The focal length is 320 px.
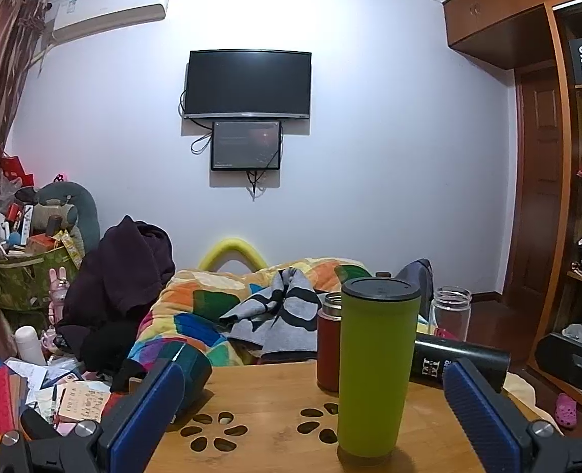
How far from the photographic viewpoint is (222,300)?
0.953m

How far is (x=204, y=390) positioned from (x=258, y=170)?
1568mm

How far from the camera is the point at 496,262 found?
7.510 feet

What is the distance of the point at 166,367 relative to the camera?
9.8cm

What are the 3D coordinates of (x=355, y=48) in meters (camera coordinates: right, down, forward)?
(0.404, -1.279, 1.816)

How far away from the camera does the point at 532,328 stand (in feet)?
5.831

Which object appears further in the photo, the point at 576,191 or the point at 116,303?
the point at 576,191

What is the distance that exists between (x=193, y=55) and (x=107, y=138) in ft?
2.398

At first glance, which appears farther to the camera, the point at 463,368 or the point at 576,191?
the point at 576,191

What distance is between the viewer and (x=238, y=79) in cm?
169.4

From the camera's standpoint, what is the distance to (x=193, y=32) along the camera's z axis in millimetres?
1644

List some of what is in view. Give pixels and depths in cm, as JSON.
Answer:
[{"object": "tall green cup", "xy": [377, 371], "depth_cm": 22.3}]

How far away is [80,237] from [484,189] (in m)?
2.857

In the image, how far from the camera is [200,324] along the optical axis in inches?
32.98

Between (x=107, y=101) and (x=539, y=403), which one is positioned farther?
(x=107, y=101)

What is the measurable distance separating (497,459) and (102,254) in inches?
44.20

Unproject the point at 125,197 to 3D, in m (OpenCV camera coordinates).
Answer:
(-1.032, -0.267, 1.759)

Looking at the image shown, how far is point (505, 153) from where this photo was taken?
6.999 ft
